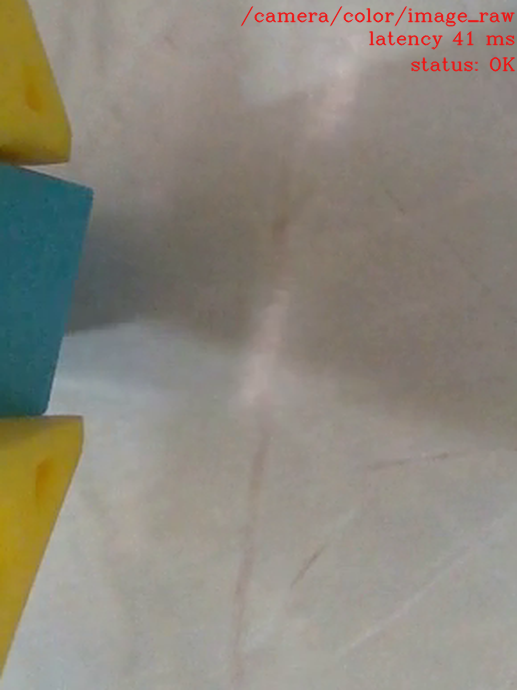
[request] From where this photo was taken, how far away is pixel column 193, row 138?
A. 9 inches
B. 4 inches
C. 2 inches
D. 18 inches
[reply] B
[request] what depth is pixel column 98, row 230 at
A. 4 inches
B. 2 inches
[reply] A
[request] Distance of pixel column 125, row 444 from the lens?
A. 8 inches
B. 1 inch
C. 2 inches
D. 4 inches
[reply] D
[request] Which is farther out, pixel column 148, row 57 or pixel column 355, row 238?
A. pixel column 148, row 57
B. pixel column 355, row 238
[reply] A
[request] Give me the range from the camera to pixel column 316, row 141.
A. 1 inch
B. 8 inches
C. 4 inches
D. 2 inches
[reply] C
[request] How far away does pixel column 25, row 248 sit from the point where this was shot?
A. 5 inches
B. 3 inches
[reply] B
